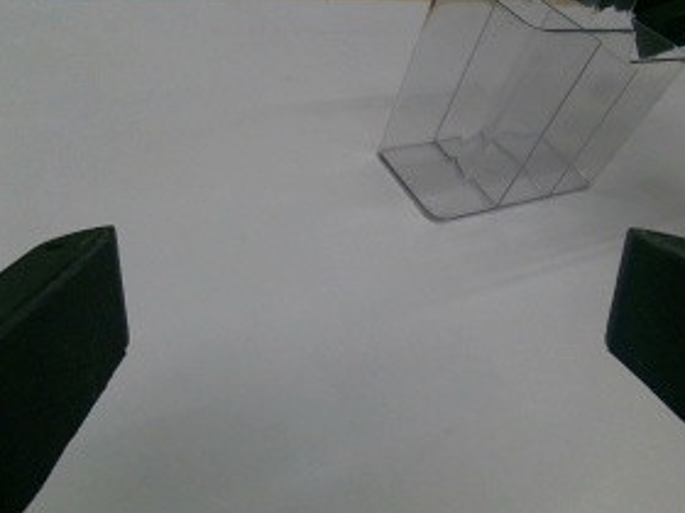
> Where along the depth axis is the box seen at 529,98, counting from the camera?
Approximately 9.1in.
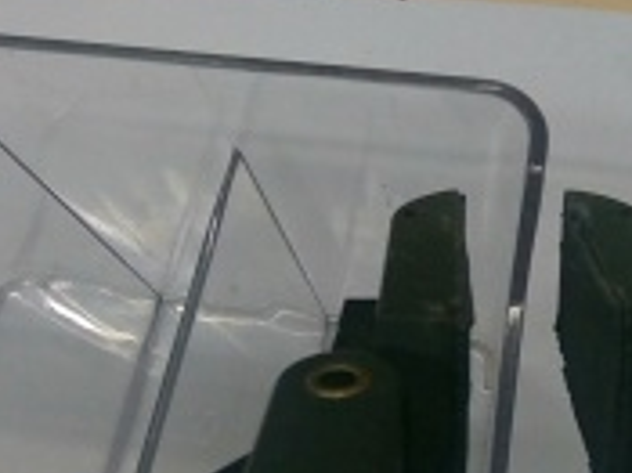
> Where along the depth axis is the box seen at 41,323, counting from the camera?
Approximately 8.1in.
